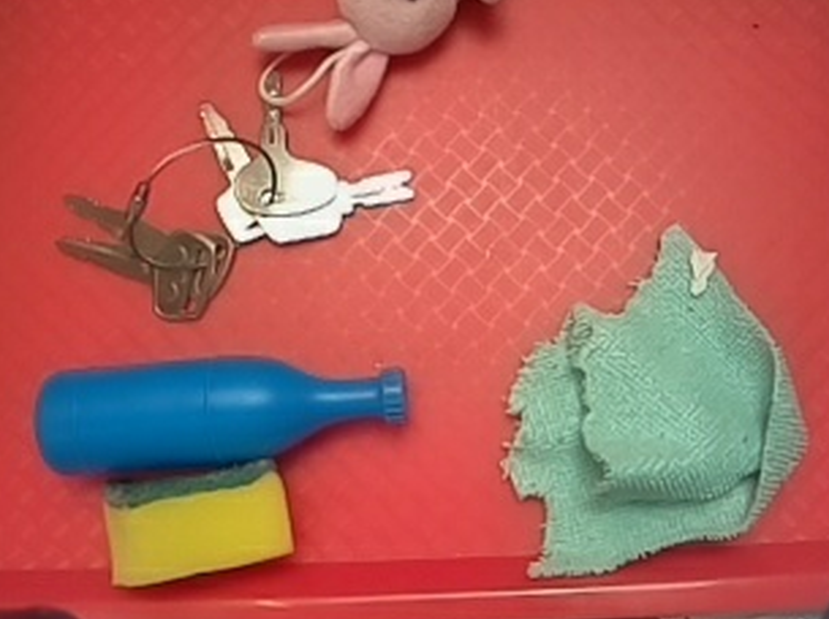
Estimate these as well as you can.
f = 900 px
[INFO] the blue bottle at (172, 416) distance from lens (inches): 11.1
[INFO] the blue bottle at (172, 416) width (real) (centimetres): 3.3
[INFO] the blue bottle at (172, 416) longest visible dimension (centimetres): 11.8
